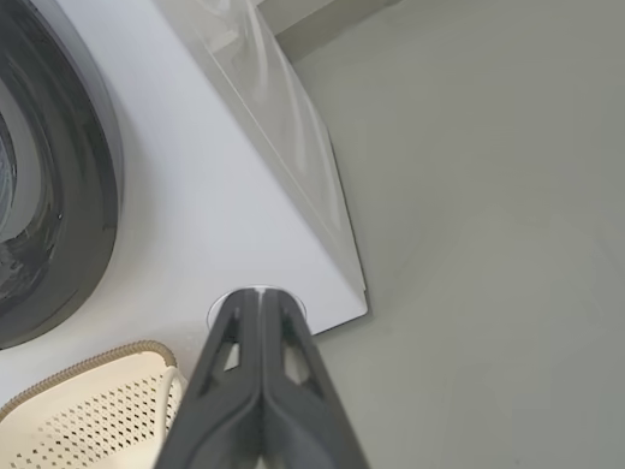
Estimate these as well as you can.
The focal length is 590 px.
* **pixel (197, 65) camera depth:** 17.1 inches
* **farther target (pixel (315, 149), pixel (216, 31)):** Pixel (315, 149)
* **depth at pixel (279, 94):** 25.4 inches
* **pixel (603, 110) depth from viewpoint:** 27.3 inches
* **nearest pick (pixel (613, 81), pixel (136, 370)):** Pixel (136, 370)
